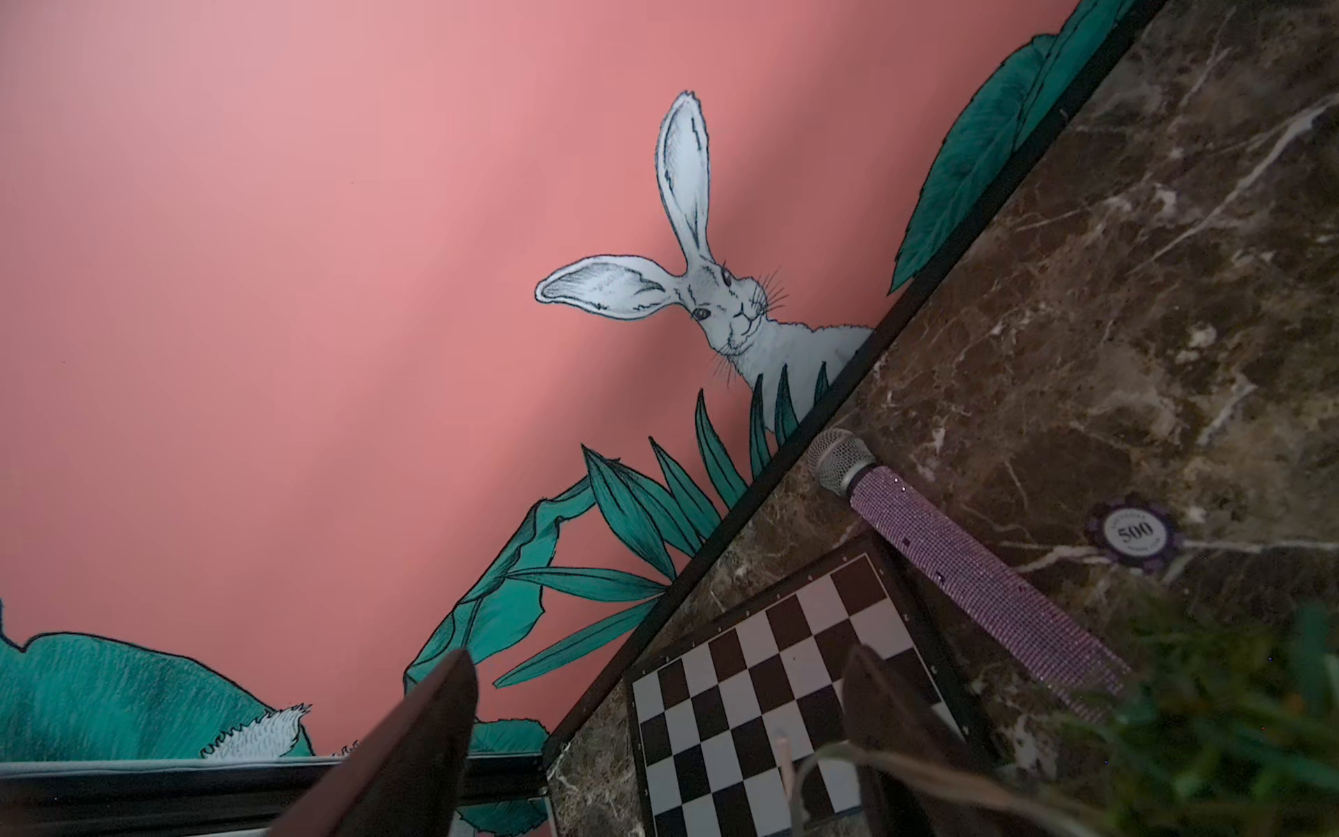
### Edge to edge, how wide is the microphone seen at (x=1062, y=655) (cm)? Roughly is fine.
4 centimeters

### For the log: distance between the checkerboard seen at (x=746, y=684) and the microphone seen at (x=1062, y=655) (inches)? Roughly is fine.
8 inches

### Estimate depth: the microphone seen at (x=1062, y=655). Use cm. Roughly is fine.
26 centimeters

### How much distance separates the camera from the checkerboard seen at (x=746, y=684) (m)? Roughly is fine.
0.38 meters

